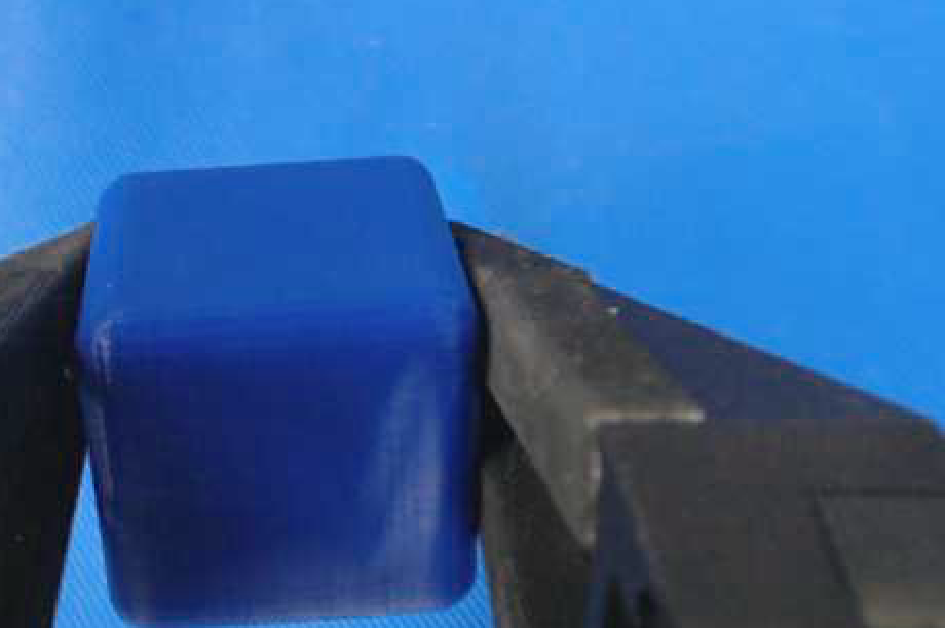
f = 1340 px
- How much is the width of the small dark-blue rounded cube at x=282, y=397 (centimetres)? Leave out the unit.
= 3.5
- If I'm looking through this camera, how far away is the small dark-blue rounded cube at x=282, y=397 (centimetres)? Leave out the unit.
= 11.7
